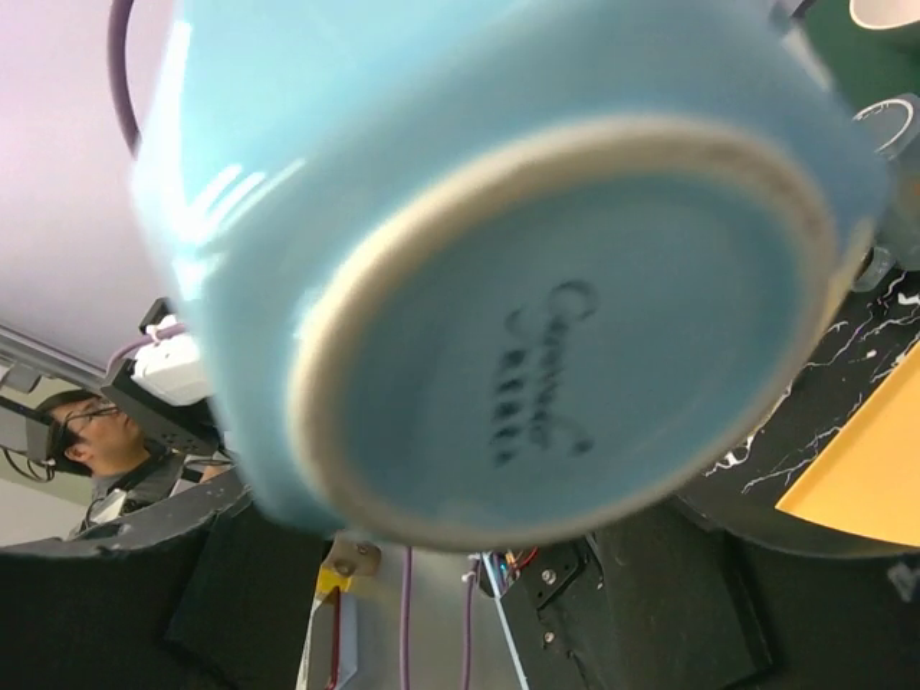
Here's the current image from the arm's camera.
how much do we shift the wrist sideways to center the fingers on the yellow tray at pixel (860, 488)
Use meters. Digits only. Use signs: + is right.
0.267
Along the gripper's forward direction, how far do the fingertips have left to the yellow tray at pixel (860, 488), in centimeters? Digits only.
8.8
